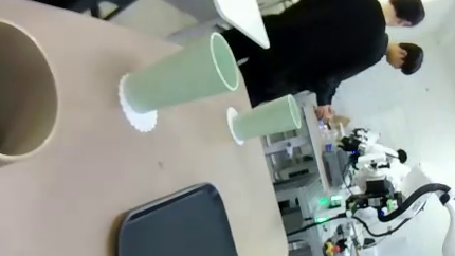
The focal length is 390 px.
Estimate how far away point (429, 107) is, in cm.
443.9
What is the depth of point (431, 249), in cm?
433.2
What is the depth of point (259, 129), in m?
0.95
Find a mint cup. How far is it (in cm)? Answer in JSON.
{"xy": [199, 72], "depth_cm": 51.1}
